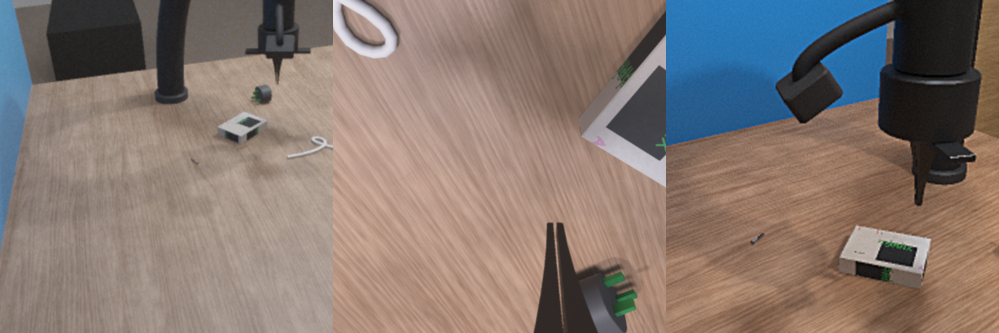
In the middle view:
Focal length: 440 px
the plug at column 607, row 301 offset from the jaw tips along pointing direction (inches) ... 3.6
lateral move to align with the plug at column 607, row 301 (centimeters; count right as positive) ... 4.7
